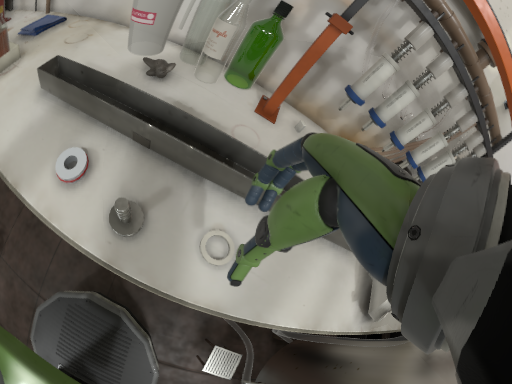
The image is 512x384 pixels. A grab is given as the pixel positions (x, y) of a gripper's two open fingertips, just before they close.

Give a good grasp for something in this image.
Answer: [[291, 120], [304, 136]]

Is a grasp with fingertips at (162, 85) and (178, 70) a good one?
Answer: No

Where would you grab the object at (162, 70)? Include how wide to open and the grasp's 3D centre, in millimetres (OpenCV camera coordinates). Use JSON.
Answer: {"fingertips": [[145, 77], [177, 70]], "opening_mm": 87, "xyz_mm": [-211, -267, 349]}

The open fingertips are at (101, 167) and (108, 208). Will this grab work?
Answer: No

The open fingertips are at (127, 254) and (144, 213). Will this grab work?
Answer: No

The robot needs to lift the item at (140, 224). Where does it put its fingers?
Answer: [[113, 233], [137, 197]]

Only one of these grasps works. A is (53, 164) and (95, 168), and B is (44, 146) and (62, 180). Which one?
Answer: A

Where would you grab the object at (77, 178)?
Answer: [[52, 181], [93, 154]]

